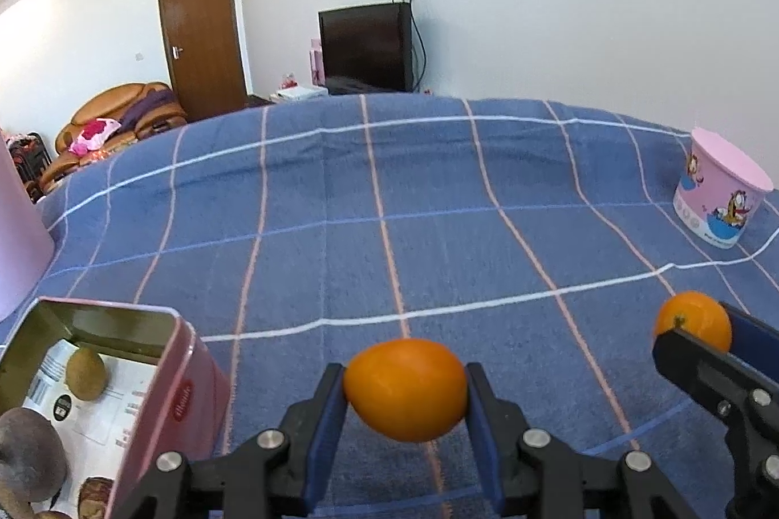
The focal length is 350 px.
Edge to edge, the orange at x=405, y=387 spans 4 cm.
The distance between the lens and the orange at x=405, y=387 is 10 cm.
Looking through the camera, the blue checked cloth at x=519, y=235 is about 23 cm away.
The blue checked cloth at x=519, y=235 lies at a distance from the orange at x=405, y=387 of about 17 cm.
